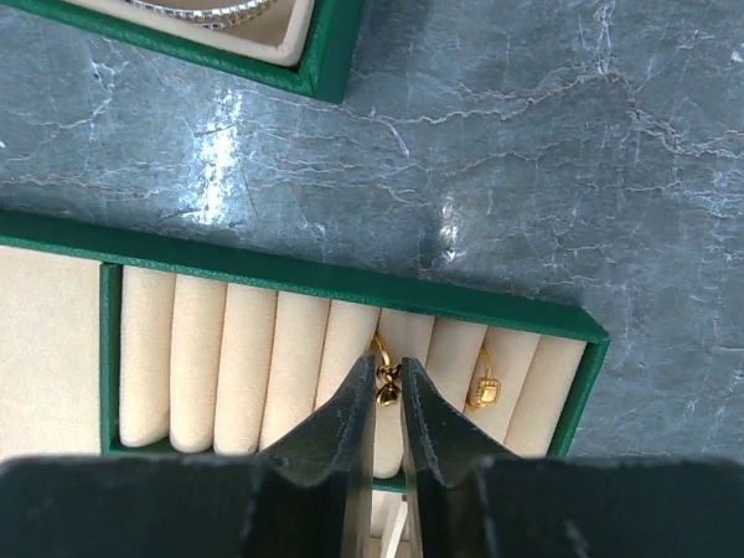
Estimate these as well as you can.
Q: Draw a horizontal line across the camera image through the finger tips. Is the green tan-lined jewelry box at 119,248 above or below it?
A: above
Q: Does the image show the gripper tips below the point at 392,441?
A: no
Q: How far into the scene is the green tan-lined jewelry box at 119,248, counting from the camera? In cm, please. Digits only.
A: 14.2
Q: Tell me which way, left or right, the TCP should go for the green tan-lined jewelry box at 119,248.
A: left
